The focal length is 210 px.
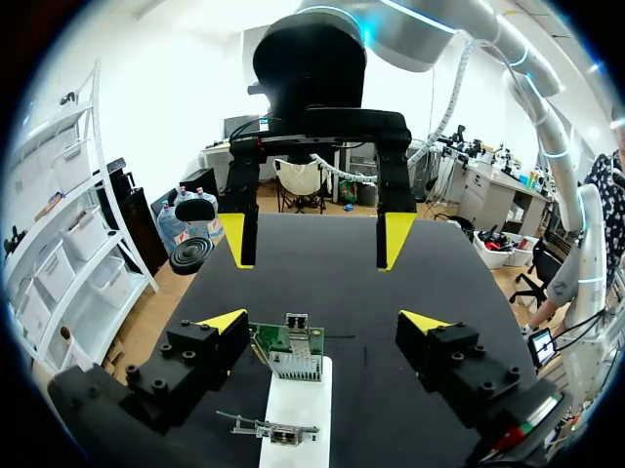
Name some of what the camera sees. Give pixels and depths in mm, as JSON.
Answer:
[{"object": "metal network port", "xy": [296, 363], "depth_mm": 176}]

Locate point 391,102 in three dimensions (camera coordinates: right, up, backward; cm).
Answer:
(93.0, 182.4, -220.8)

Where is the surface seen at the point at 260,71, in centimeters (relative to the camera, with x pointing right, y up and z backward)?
(-3.7, 10.0, -8.8)

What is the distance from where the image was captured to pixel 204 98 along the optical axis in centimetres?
196.6

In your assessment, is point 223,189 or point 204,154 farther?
point 223,189

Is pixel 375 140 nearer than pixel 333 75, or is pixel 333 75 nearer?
pixel 333 75

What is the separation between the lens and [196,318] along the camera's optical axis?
0.296 m

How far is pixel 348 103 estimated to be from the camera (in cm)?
12.3

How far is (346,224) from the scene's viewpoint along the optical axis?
21.64 inches

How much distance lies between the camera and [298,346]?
153 mm

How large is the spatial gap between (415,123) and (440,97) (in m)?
0.598

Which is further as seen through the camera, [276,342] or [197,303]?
[197,303]

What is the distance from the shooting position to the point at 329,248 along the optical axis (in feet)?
1.534

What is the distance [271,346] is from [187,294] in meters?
0.287

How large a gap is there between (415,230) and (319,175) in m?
1.333

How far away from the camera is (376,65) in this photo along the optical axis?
193.7 cm

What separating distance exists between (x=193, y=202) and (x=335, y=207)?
1.610 meters

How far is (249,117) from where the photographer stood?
8.085ft
